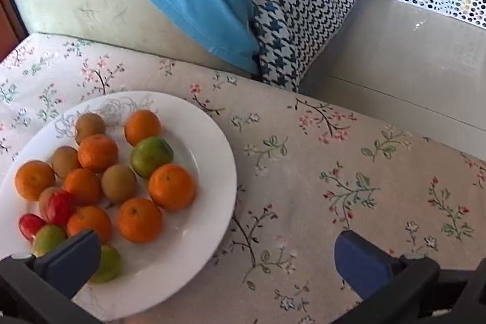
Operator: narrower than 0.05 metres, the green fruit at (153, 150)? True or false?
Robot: true
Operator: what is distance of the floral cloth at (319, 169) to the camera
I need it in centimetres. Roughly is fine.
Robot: 28
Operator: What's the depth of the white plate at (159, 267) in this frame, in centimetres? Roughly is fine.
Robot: 24
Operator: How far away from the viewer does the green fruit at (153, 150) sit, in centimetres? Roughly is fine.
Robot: 27
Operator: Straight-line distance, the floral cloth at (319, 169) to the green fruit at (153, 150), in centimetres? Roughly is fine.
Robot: 12
